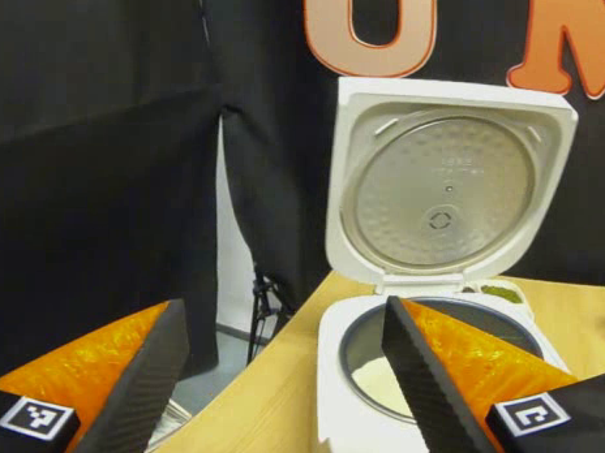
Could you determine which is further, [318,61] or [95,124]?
[318,61]

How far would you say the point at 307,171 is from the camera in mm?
1001

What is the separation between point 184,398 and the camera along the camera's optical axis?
1.27 metres

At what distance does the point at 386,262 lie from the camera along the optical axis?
1.459ft

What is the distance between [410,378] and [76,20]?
701mm

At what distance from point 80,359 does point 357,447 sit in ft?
0.77

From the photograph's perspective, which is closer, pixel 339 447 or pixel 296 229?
pixel 339 447

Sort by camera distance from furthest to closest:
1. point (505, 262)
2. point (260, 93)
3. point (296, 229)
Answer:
1. point (296, 229)
2. point (260, 93)
3. point (505, 262)

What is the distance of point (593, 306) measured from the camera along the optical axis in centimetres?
61.5

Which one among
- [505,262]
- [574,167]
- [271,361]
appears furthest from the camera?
[574,167]

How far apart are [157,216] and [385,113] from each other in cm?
64.4

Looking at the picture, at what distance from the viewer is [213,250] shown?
3.655ft

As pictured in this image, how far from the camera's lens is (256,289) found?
1.24 m

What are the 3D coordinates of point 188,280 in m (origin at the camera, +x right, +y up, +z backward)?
(-0.287, -0.166, -1.040)

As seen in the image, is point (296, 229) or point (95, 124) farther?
point (296, 229)

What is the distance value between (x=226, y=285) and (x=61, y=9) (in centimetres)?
99.6

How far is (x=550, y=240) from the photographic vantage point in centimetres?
72.0

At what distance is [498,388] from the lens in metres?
0.09

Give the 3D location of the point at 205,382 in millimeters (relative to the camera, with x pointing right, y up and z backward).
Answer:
(-321, -639, -1355)

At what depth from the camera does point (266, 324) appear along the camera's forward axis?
1.33 meters

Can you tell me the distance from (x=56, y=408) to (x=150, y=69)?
784 millimetres

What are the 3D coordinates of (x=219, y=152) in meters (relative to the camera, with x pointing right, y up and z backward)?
(-0.209, 0.208, -1.019)

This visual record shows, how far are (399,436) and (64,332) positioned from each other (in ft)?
2.11
